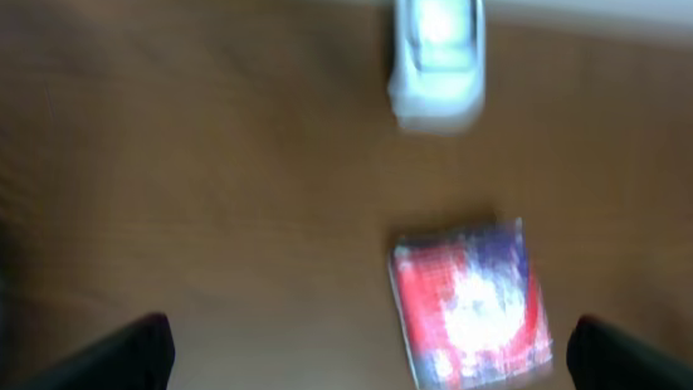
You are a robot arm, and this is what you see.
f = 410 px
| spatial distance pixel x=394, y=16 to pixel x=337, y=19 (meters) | 0.067 |
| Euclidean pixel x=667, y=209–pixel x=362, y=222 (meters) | 0.388 |
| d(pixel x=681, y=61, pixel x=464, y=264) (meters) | 0.467 |
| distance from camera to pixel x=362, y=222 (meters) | 0.418 |
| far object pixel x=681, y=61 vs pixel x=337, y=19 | pixel x=681, y=61 |
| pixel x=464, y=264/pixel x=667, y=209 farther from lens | pixel x=667, y=209 |
